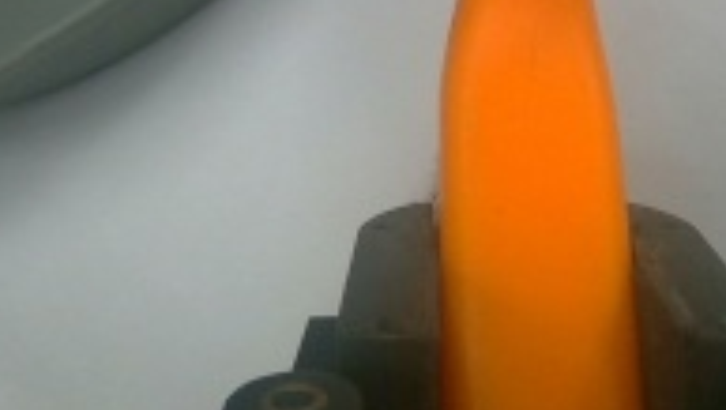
(1) Quick one: depth of the spot at (517, 359)?
Solution: 0.078 metres
(2) Distance from camera: which is greater, the spot at (709, 317) or the spot at (9, 133)?
Solution: the spot at (9, 133)
(3) distance camera the spot at (438, 58)
Solution: 0.183 metres
(4) what depth is the spot at (671, 118) at
Solution: 0.159 metres
(5) Is the spot at (295, 80) less than 0.34 metres out from the lens? (yes/no)
Solution: yes
(6) Please verify whether the lens is less than 0.1 metres from the spot at (370, 50). (yes/no)
Solution: no
(7) Let me check the distance from the spot at (9, 133) to the spot at (370, 50).
Solution: 0.093 metres
